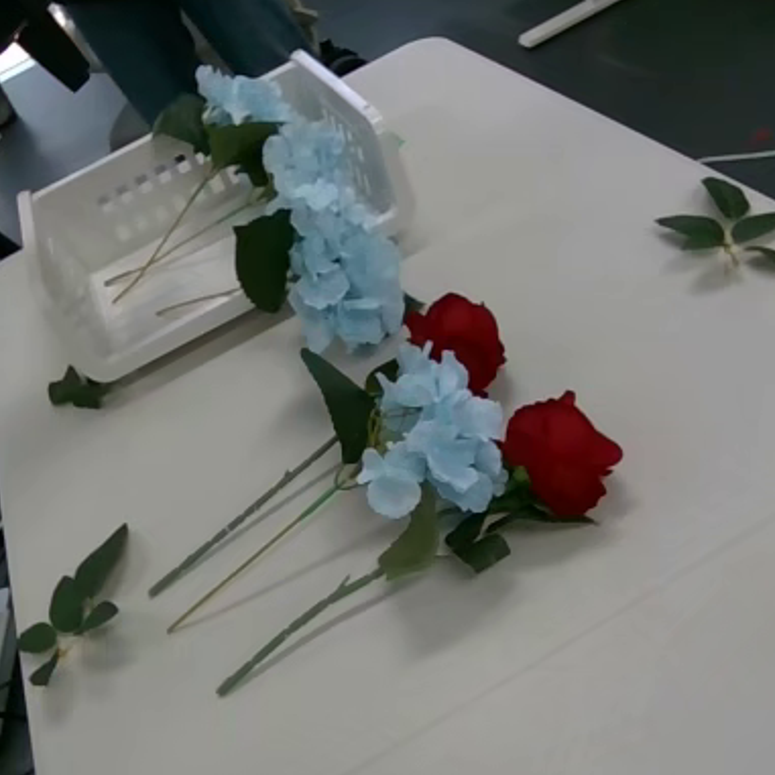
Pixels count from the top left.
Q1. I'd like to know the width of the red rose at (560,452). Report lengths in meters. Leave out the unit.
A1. 0.052

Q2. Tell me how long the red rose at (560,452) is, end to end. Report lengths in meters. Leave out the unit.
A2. 0.076

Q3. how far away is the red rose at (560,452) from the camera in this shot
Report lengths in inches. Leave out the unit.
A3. 20.1

